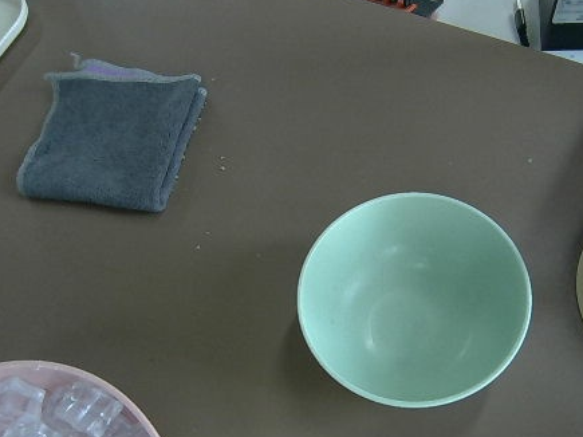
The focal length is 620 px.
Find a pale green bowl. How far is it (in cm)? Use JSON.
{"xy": [416, 284], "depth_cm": 40.8}
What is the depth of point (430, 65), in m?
0.487
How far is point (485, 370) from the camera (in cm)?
34.6
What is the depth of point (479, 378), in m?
0.344
